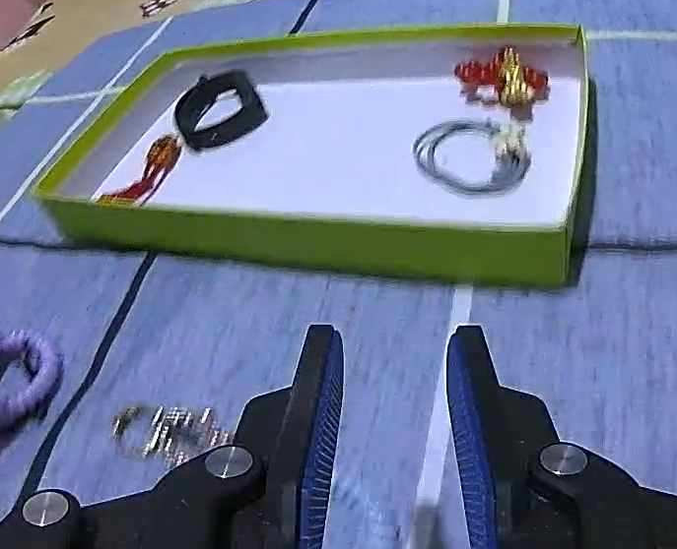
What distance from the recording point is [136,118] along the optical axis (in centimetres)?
37.8

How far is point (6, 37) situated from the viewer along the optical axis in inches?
39.88

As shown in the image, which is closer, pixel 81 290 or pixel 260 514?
pixel 260 514

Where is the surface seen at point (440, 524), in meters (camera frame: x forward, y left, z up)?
(0.174, -0.030, -0.078)

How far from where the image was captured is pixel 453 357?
11.3 cm

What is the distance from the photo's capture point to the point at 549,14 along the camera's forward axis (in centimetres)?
34.8

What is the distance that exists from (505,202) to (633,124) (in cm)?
8.1

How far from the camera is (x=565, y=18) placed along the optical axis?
13.44 inches

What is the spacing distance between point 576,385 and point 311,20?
349 millimetres

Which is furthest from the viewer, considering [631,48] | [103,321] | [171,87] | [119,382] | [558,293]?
[171,87]

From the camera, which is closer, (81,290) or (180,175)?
(81,290)

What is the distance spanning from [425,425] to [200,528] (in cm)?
13.8

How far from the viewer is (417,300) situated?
0.770 feet

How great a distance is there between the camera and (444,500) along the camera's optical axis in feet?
0.589

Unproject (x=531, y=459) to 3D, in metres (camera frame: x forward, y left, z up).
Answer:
(0.081, -0.027, -0.027)

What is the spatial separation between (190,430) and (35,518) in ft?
0.507

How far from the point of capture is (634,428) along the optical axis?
17.4cm

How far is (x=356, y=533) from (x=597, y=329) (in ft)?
0.356

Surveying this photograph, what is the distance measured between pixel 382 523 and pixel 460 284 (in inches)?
3.87

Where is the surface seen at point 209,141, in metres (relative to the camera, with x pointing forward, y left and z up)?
(0.340, 0.075, 0.076)

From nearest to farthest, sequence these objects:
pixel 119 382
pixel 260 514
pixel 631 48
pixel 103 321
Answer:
1. pixel 260 514
2. pixel 119 382
3. pixel 103 321
4. pixel 631 48

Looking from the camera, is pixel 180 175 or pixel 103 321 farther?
pixel 180 175

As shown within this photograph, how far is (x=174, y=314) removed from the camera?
265 mm
